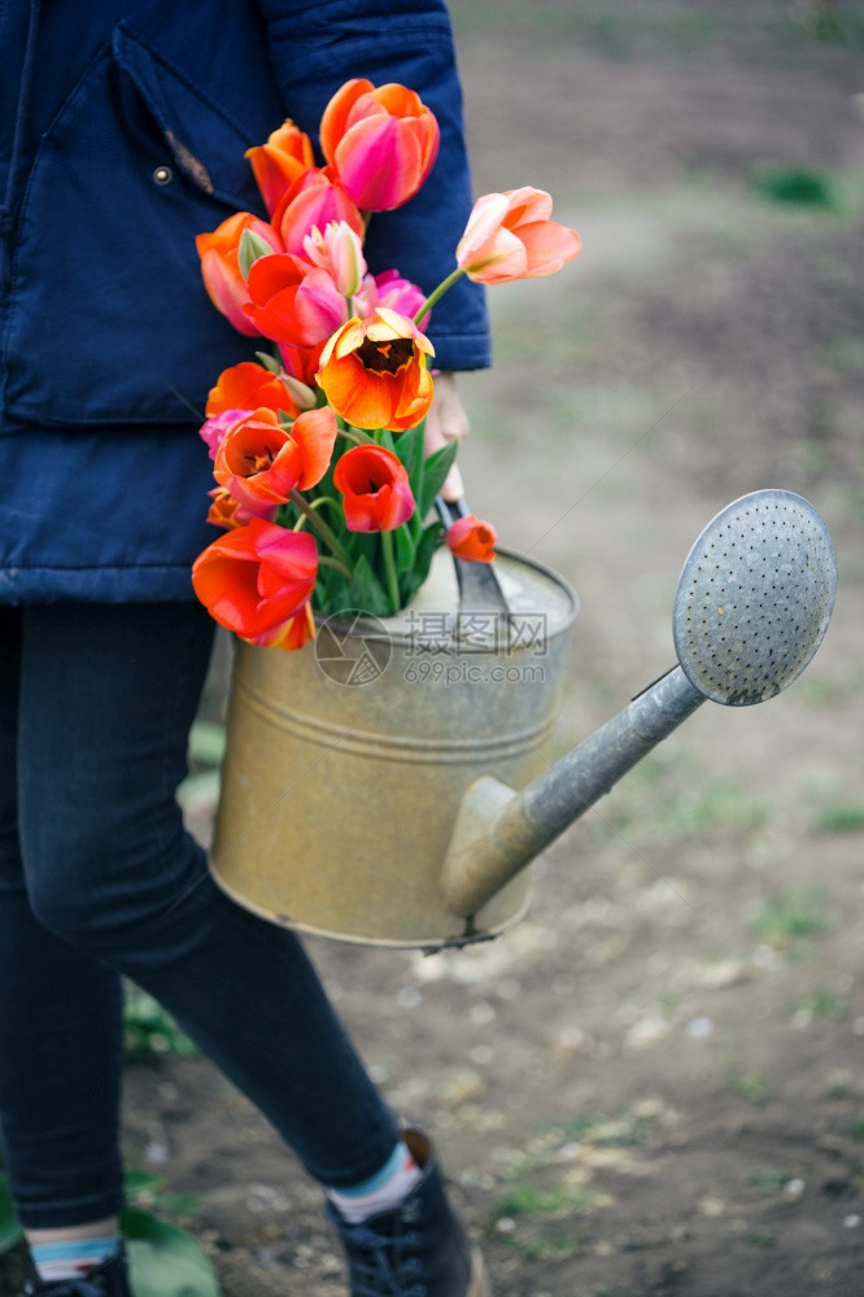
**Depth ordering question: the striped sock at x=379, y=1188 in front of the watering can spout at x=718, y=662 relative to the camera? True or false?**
False

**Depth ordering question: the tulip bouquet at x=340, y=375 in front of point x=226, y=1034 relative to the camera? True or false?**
True

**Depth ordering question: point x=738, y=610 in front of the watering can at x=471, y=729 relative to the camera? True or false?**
True

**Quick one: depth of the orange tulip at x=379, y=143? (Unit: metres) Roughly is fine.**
Around 1.21 m

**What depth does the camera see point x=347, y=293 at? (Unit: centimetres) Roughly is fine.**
Around 122 cm

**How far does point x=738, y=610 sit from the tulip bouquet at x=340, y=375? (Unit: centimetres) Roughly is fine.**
Around 26 cm

